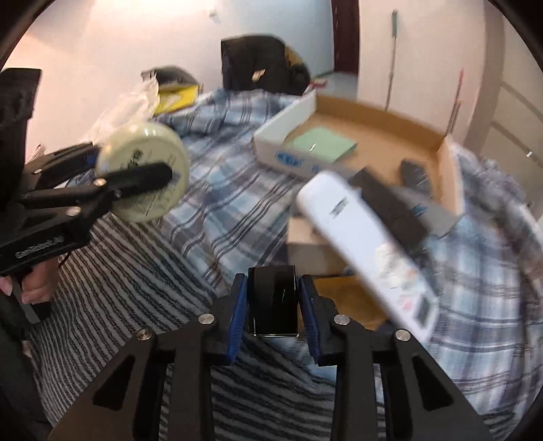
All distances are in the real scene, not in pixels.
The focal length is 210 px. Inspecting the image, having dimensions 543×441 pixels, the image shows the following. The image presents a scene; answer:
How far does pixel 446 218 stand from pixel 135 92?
673 millimetres

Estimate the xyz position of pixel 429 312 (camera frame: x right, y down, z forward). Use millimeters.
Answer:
(120, 65, 113)

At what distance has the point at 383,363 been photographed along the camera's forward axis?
0.198 feet

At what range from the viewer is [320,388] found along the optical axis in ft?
0.34

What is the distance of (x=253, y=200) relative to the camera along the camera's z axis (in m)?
0.22

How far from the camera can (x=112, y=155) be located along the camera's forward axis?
0.09 metres

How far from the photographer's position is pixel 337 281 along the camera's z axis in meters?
0.15

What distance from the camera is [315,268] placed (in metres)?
0.15

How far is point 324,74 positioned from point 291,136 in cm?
404.2

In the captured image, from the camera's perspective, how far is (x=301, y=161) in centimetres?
21.1

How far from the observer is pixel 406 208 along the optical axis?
11.5 cm

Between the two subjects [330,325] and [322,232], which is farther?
[322,232]

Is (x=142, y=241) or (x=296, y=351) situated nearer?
(x=296, y=351)

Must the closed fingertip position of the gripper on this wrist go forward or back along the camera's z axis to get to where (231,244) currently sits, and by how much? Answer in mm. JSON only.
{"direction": "forward", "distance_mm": 57}

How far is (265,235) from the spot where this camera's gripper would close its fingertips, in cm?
6.9

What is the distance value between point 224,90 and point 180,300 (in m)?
0.46

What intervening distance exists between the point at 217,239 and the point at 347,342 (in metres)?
0.14

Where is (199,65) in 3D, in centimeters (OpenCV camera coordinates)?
(-63.9, -144.3, 138.2)

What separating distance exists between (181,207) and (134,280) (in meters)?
0.11

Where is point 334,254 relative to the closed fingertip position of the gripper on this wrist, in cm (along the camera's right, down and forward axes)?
(4.1, -1.8, 0.2)

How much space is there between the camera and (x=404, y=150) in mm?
251

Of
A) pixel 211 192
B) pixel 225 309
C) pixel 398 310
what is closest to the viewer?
pixel 225 309

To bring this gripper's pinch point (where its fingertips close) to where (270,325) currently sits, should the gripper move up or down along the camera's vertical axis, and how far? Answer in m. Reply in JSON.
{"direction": "down", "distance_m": 0.018}

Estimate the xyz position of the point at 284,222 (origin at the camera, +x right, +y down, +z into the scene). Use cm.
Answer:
(1.3, -0.4, 19.9)

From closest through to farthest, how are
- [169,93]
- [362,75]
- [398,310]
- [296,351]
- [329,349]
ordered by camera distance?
[329,349]
[398,310]
[296,351]
[169,93]
[362,75]

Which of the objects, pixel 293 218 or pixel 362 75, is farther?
pixel 362 75

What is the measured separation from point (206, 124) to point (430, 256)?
0.36 meters
